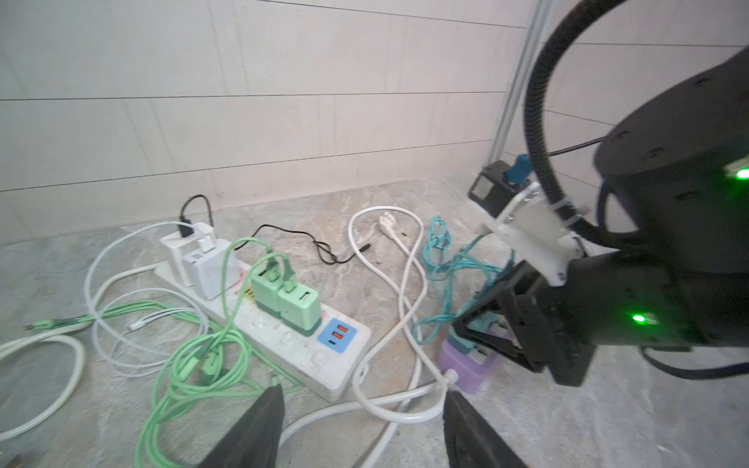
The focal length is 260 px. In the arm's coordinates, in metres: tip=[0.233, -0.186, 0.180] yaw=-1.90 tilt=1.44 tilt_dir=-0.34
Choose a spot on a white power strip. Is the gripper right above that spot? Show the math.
White power strip: pixel (318, 358)
Where the gripper would land: below the image
Error right in the image ≈ -0.035 m
Error up in the image ≈ 0.114 m
Image right, in the arm's axes = (cos(yaw), sin(yaw)) = (cos(-1.90), sin(-1.90)) = (-0.323, -0.946)
Image up, in the arm's axes = (-sin(yaw), cos(yaw)) = (0.946, -0.323)
Move = error right × image right + error up × image up = -0.035 × (-0.323, -0.946) + 0.114 × (0.946, -0.323) = (0.119, -0.004) m
New position = tip + move = (0.233, -0.186) + (0.119, -0.004) = (0.352, -0.190) m
Length of the move = √(0.119² + (-0.004)²) = 0.119 m
Lined up (within 0.02 m)? 0.119 ≥ 0.02, so no
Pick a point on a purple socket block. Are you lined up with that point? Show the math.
Purple socket block: pixel (472, 371)
Where the gripper would land: below the image
Error right in the image ≈ 0.119 m
Error up in the image ≈ 0.100 m
Image right, in the arm's axes = (cos(yaw), sin(yaw)) = (cos(-1.90), sin(-1.90)) = (-0.323, -0.946)
Image up, in the arm's axes = (-sin(yaw), cos(yaw)) = (0.946, -0.323)
Move = error right × image right + error up × image up = 0.119 × (-0.323, -0.946) + 0.100 × (0.946, -0.323) = (0.056, -0.145) m
New position = tip + move = (0.233, -0.186) + (0.056, -0.145) = (0.289, -0.331) m
Length of the move = √(0.056² + (-0.145)²) = 0.155 m
Lined up (within 0.02 m)? 0.155 ≥ 0.02, so no
